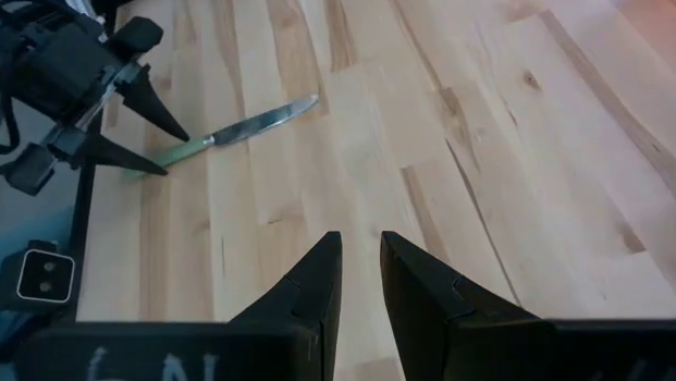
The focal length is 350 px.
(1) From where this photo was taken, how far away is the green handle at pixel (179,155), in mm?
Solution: 363 millimeters
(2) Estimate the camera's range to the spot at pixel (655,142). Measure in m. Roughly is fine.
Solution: 0.25 meters
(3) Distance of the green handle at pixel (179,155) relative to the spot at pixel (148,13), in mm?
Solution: 275 millimeters
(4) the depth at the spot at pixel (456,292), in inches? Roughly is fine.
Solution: 3 inches
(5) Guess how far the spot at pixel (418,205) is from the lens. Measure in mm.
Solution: 281 millimeters
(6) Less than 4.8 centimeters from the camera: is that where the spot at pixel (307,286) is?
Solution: No
